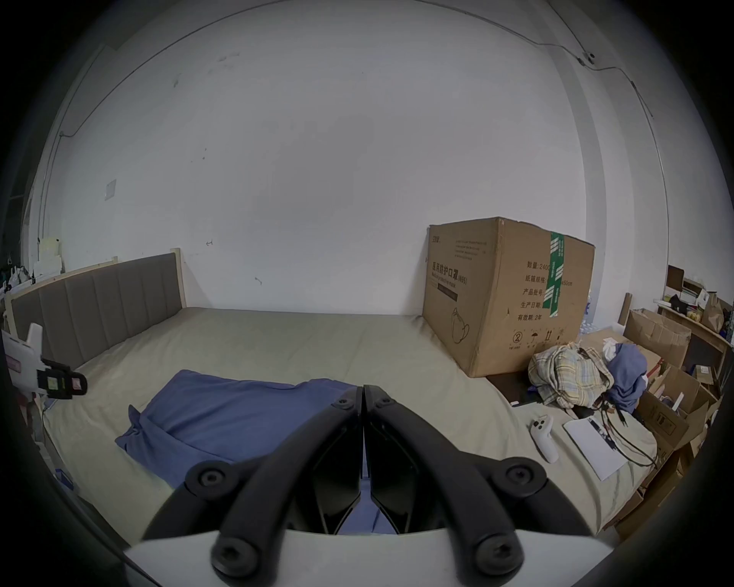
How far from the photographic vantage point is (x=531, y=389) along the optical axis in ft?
1.734

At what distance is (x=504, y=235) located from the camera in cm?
53.3

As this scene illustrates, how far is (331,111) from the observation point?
932 millimetres

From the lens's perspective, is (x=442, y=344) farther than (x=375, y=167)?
No

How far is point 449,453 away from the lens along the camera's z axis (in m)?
0.053

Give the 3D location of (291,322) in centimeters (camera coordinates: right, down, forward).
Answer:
(-36.7, 13.7, 102.7)

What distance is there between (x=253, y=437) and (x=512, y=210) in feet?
5.292

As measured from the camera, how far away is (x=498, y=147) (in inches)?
39.48

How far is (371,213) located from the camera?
43.39 inches

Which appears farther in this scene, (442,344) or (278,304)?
(278,304)

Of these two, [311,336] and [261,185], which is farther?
[261,185]

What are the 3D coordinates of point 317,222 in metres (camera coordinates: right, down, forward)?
(-0.261, -0.376, 1.099)

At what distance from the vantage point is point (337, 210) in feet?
3.571

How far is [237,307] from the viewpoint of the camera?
46.89 inches

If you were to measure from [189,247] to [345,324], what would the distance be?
3.671 feet

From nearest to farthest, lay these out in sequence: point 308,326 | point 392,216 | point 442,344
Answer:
point 442,344
point 308,326
point 392,216

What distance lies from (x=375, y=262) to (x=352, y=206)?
0.323 meters

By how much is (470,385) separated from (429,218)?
2.868 feet

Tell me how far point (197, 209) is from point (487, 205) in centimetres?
176.4

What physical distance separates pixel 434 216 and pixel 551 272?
2.314ft

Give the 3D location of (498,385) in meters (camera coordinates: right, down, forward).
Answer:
(0.421, 0.293, 0.583)

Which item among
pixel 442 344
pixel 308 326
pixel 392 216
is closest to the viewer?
pixel 442 344

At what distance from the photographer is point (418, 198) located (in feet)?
3.578
